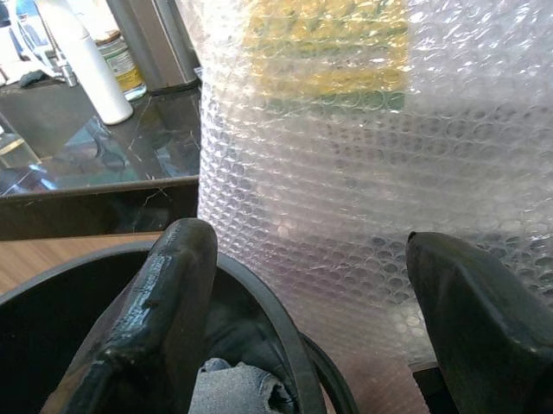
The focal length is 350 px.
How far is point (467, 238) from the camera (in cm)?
18.0
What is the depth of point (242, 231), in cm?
22.7
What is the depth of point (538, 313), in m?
0.06
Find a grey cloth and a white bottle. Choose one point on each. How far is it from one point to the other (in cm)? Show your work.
Grey cloth: at (240, 388), depth ≈ 29.0 cm
White bottle: at (95, 75), depth ≈ 57.2 cm
Difference in the image plane ≈ 45.6 cm
Depth difference = 57.2 − 29.0 = 28.2 cm
Total distance = √(difference in the image plane² + depth difference²) = √(45.6² + 28.2²) = 53.6 cm
